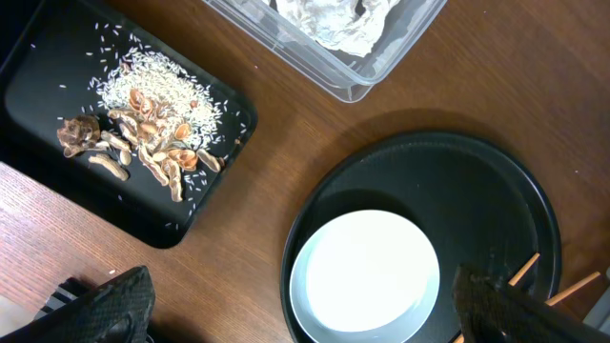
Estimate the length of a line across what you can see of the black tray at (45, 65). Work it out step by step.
True span ≈ 19.7 cm
Edges: (67, 198), (161, 42)
Span in the image = √((161 − 67)² + (198 − 42)²) = 182 px
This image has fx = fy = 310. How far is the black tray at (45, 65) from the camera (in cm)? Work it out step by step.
Distance = focal length × true span ÷ span in the image = 310 × 19.7 ÷ 182 = 33.6 cm
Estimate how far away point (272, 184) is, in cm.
37.0
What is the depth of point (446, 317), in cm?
41.2
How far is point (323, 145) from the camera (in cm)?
37.2
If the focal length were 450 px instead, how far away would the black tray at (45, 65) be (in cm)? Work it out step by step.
Distance = focal length × true span ÷ span in the image = 450 × 19.7 ÷ 182 = 48.7 cm
